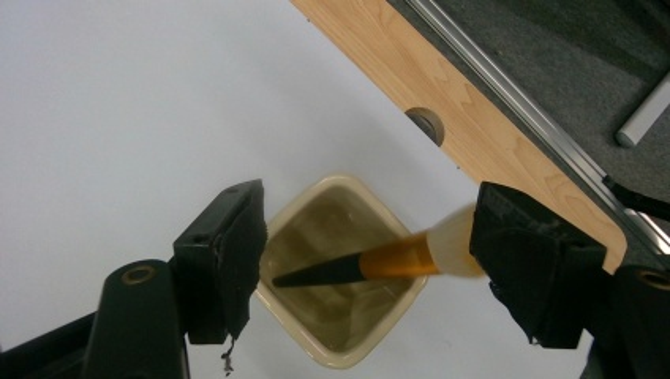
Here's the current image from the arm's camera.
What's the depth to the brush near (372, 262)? approximately 18.7 centimetres
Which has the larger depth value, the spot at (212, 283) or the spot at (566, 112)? the spot at (566, 112)
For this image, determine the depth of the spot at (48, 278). approximately 24.4 centimetres
